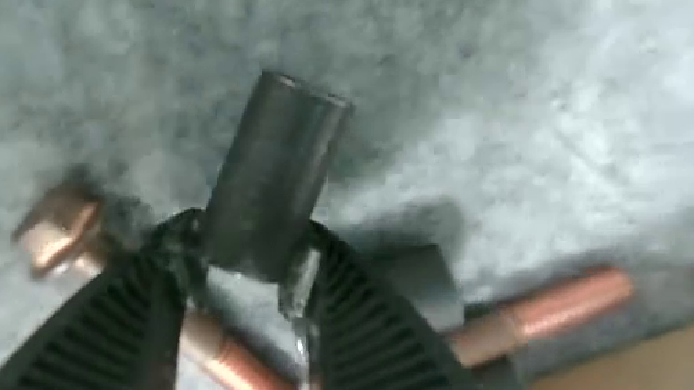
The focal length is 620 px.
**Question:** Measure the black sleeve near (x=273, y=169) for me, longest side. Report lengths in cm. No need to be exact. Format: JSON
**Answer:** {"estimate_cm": 4}

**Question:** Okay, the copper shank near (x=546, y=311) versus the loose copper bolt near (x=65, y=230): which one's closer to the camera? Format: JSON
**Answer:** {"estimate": "loose copper bolt"}

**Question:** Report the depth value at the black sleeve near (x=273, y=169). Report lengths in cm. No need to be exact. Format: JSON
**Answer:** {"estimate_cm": 11}

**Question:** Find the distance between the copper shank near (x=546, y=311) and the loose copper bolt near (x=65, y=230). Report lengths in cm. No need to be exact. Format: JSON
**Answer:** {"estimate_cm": 10}

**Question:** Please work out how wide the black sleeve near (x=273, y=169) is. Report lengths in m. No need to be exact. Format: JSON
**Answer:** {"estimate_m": 0.02}

